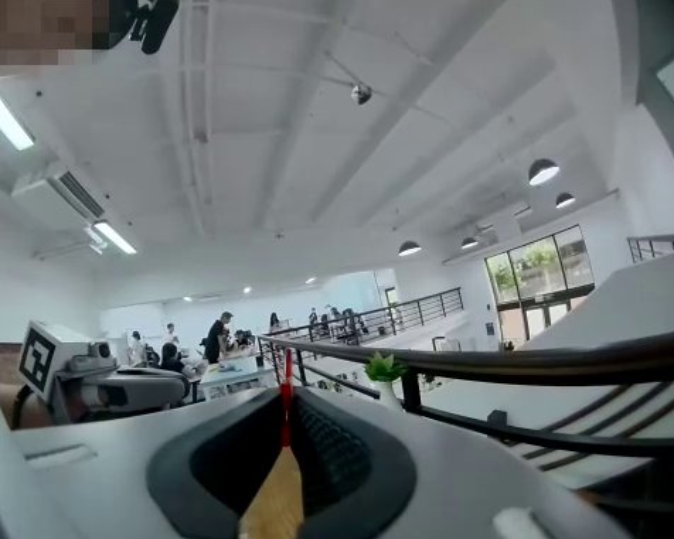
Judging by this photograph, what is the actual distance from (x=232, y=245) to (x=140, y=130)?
10.851ft

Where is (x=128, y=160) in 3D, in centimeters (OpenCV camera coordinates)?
(-260.2, -151.9, 180.4)

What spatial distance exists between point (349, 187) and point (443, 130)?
7.058ft

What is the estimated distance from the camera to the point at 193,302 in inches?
188.48

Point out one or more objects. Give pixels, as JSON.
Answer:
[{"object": "thin red rod", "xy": [288, 396]}]

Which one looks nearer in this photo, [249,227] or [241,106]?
[241,106]

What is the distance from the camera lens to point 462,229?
6.62 m

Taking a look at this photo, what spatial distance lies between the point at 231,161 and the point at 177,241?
2712 millimetres

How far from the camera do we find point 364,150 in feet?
11.80

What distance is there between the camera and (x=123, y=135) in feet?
4.87

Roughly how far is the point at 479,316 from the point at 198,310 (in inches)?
322.45

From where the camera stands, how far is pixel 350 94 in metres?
2.43

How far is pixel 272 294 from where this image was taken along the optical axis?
222.84 inches

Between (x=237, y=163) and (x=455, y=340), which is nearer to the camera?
(x=237, y=163)

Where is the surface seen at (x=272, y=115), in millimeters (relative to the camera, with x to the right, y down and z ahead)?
(-739, -2017, 2370)

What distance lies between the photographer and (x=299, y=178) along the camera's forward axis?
3891 millimetres

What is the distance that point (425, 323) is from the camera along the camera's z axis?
610.1 centimetres

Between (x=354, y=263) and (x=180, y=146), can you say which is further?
(x=354, y=263)
